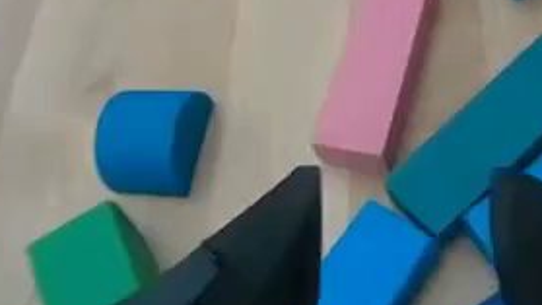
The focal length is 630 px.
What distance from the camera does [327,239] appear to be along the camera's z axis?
0.655ft

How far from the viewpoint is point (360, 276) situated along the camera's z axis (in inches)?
6.94

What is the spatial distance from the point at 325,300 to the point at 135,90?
0.105 meters

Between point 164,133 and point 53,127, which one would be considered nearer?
point 164,133

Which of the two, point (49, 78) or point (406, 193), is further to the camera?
point (49, 78)

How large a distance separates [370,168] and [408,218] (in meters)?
0.021

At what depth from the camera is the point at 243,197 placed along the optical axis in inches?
8.49

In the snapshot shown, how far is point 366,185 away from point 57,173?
0.116m

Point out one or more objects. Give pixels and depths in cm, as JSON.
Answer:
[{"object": "blue wedge", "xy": [375, 294], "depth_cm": 17.3}]

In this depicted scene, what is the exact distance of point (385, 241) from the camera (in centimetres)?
17.8

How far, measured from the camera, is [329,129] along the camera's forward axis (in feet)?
0.655

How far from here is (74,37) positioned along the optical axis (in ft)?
0.892

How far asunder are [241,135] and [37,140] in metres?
0.083

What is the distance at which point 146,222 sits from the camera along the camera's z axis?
0.223 metres

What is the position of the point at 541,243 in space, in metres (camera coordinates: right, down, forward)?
(0.036, 0.012, 0.082)

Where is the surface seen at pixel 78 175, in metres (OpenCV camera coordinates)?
(-0.069, 0.008, 0.241)

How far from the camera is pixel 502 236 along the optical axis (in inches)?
3.91

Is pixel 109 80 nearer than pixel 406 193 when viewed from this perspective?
No
